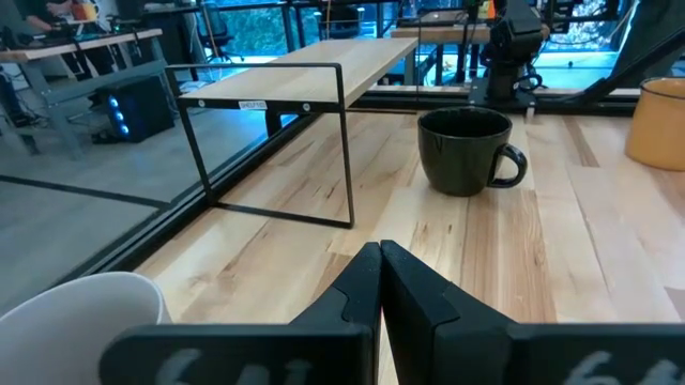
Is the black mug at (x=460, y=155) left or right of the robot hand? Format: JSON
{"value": "right"}
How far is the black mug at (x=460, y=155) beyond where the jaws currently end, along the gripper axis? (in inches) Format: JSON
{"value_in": 11.4}
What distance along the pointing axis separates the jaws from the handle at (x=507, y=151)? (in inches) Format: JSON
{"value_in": 11.6}
